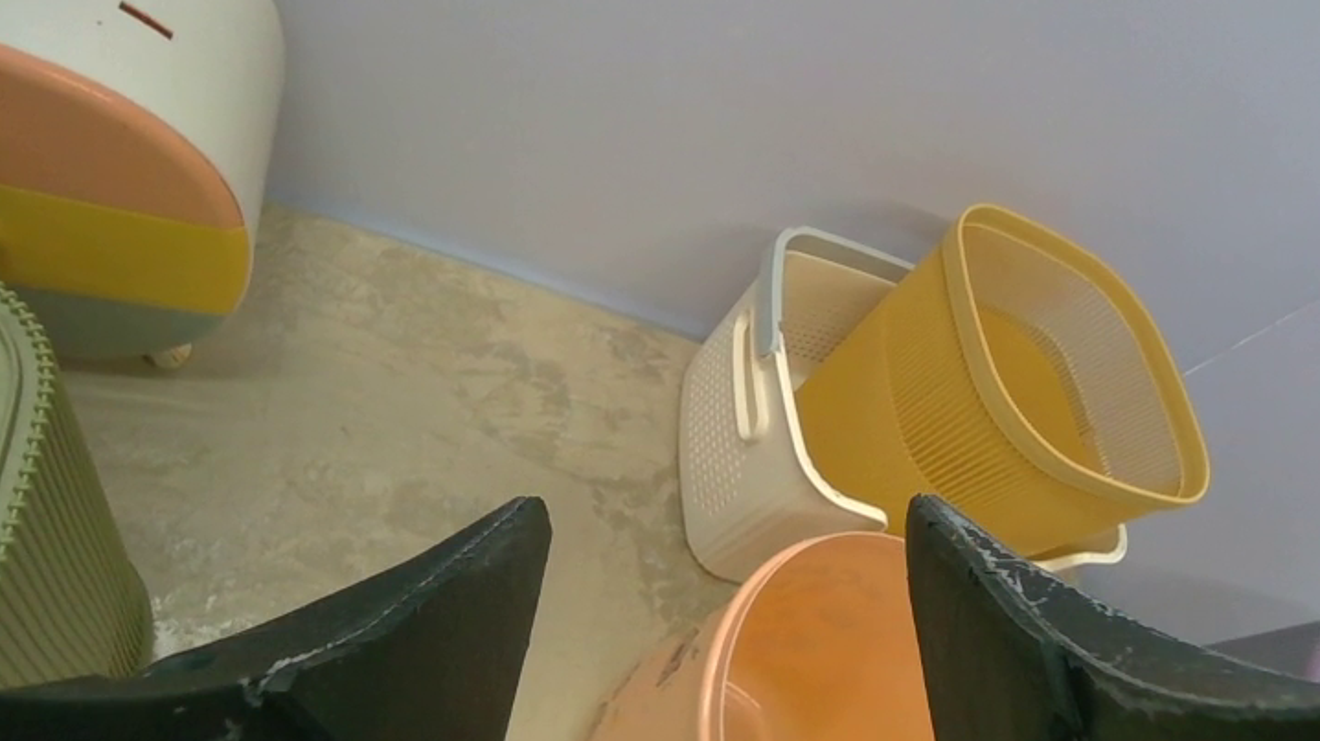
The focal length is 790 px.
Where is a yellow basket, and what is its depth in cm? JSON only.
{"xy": [995, 399], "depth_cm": 52.7}
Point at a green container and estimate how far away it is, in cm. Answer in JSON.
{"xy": [63, 596], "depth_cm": 27.7}
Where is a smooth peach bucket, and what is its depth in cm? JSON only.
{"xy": [767, 716], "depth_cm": 60.1}
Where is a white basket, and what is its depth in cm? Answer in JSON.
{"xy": [762, 504], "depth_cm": 60.3}
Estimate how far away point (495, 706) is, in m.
0.116
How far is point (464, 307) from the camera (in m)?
0.685
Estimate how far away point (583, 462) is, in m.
0.674
